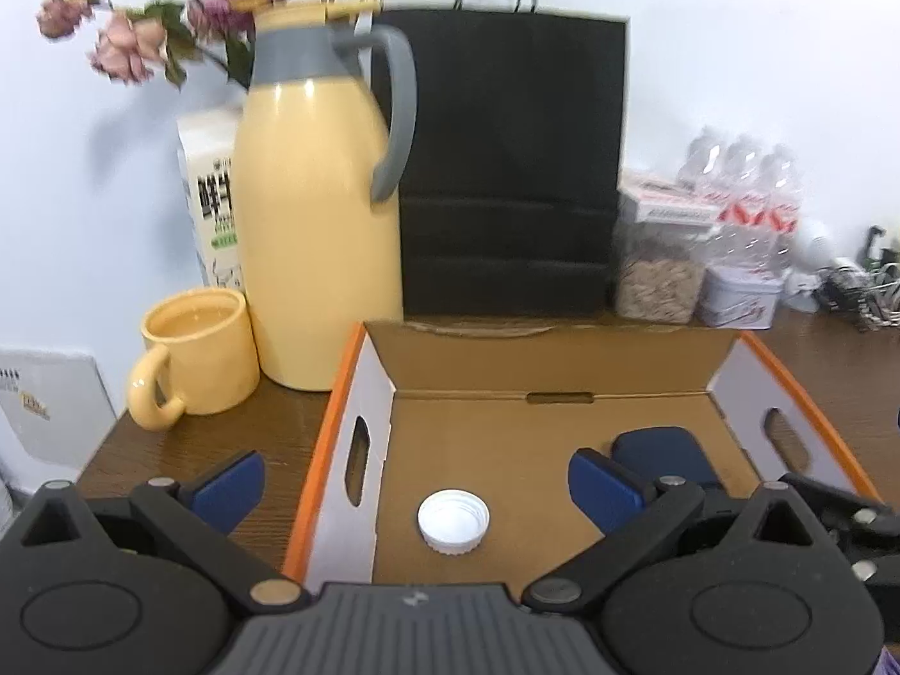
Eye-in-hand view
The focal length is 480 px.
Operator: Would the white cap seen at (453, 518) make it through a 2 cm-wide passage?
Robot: No.
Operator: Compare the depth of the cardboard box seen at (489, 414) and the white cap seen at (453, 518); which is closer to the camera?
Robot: It looks like the white cap is nearer.
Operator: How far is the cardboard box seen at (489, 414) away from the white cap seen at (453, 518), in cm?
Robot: That's roughly 12.2 cm.
